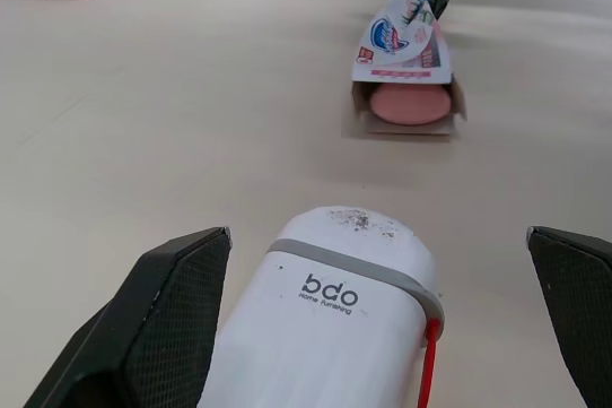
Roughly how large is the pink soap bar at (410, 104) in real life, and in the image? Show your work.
True size ~ 4.8 cm
Endpoints: (369, 104), (451, 104)
Size in pixels = 451 - 369 = 82 px
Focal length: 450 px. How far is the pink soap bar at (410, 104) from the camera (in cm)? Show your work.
Distance from the camera = focal length * true size / size in pixels = 450 * 4.8 / 82 = 26.3 cm
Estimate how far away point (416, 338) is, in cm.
14.3
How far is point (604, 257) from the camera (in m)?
0.076
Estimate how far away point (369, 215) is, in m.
0.173
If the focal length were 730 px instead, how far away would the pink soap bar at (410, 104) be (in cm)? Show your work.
Distance from the camera = focal length * true size / size in pixels = 730 * 4.8 / 82 = 42.7 cm
